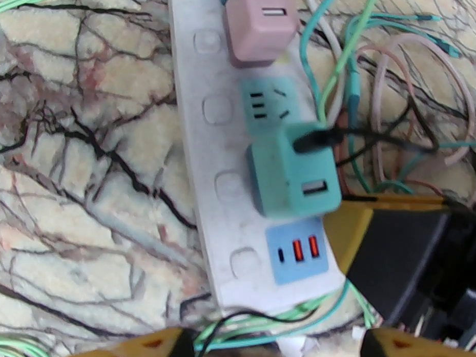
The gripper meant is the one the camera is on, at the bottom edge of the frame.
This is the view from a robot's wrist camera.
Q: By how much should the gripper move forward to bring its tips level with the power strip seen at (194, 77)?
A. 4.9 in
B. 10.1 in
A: A
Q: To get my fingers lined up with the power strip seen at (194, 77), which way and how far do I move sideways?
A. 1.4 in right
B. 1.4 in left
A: B
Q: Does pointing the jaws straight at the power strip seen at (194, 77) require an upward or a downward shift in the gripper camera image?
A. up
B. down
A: A
